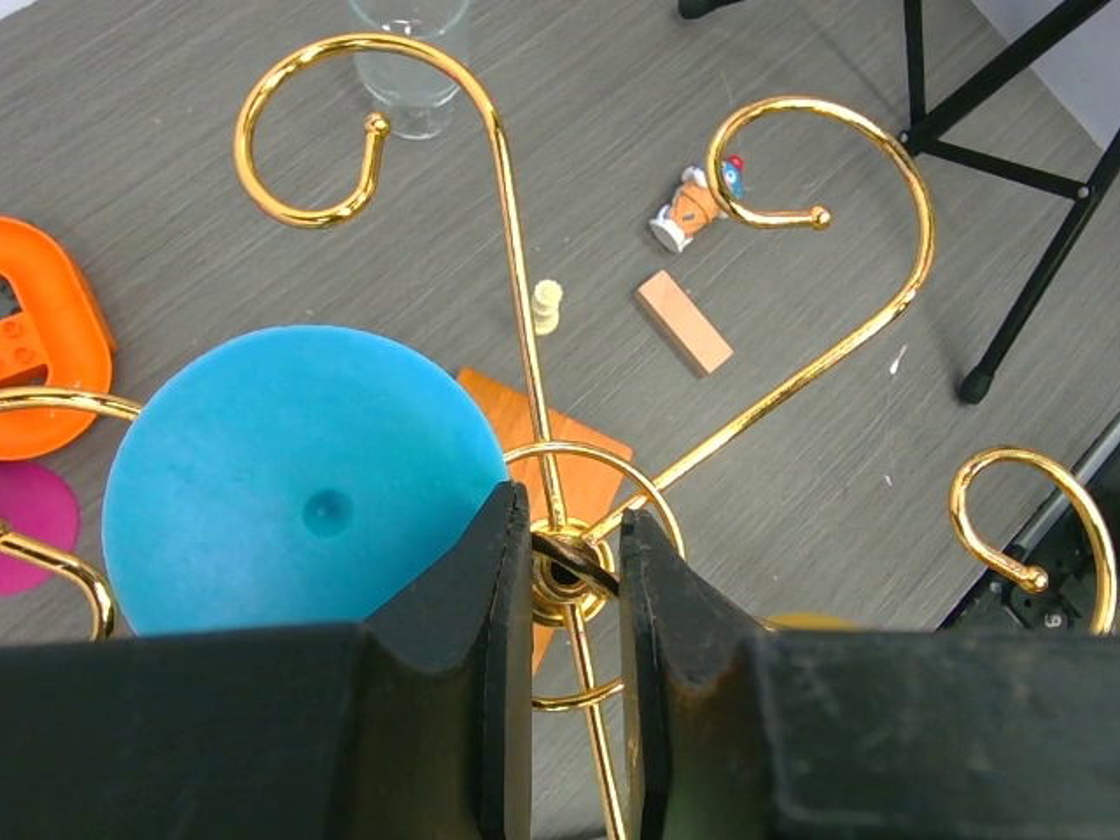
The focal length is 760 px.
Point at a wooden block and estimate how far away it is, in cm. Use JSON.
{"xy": [664, 298], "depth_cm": 51.3}
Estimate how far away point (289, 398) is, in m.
0.148
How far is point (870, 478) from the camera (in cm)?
53.5
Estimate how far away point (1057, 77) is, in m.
0.635
